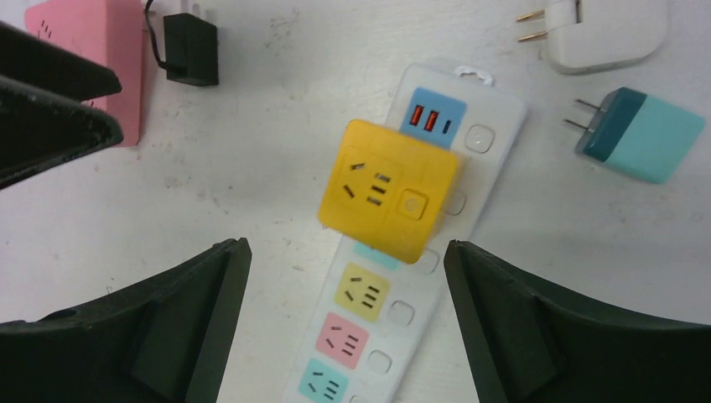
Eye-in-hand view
### Which side of the white plug is its near side to the gripper, right or left, as the camera sees it?
Left.

### To line the white plug up horizontally with the strip in the image, which way should it slide, left or right?
Left.

### Which side of the strip, left or right in the image, would need padding to protect it from a sideways knock against the teal adapter?
Right.

### Spin the picture a full turn in its own plane. Which side of the teal adapter is the cube at pixel (388, 191) on then, right or left?
Left.

